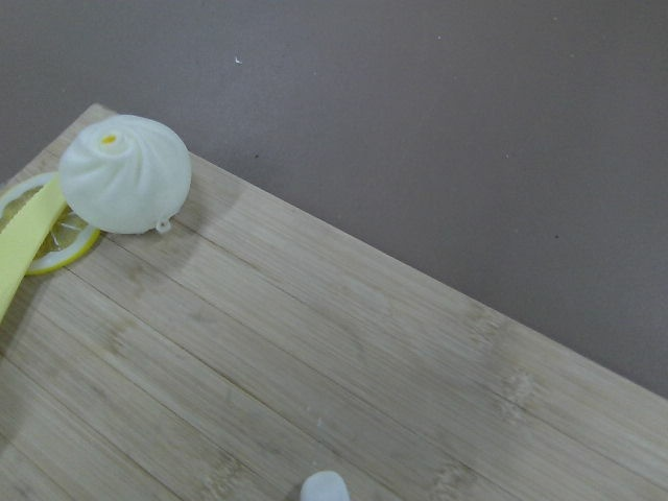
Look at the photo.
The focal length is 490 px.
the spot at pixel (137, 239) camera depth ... 23.1 cm
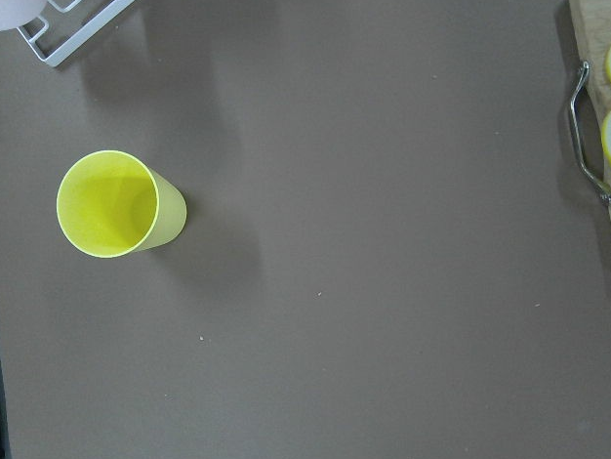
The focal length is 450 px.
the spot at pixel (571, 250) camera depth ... 35.5 cm
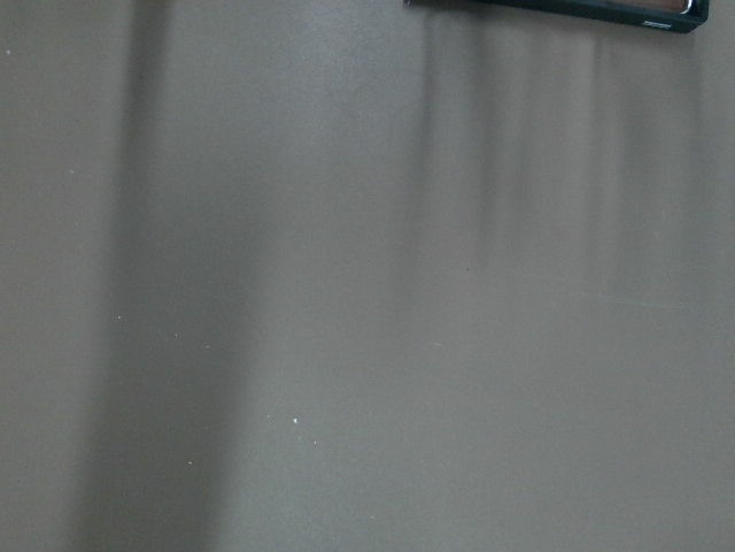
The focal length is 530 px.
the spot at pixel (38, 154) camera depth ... 35.3 cm
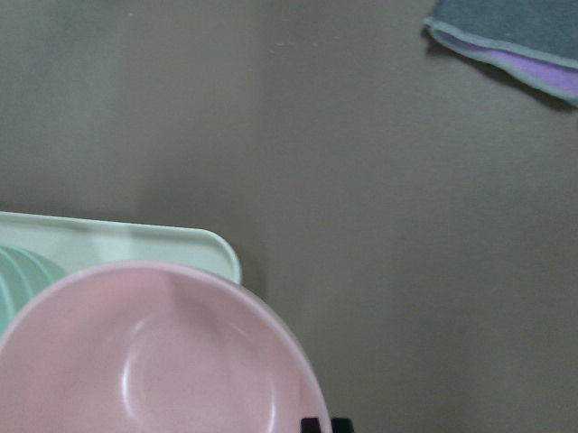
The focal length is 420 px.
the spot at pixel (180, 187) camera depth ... 31.9 cm
